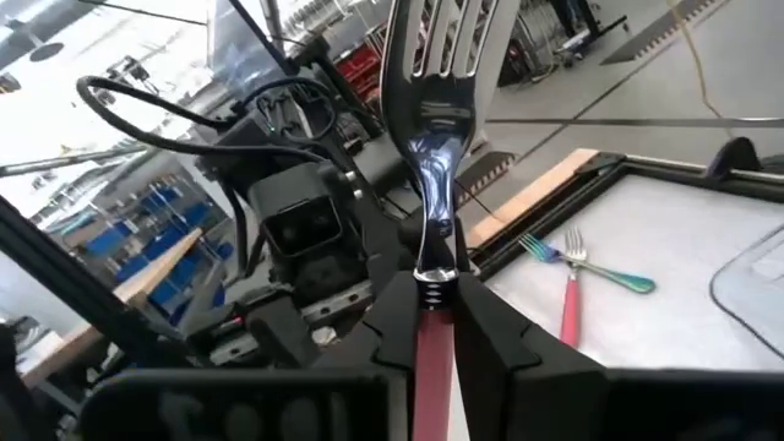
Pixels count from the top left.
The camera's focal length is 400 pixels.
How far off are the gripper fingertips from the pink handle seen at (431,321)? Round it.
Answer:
about 1 cm
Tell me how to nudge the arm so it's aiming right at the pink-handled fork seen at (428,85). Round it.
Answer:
left 0 cm and up 5 cm
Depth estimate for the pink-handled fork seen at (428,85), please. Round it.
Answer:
about 10 cm
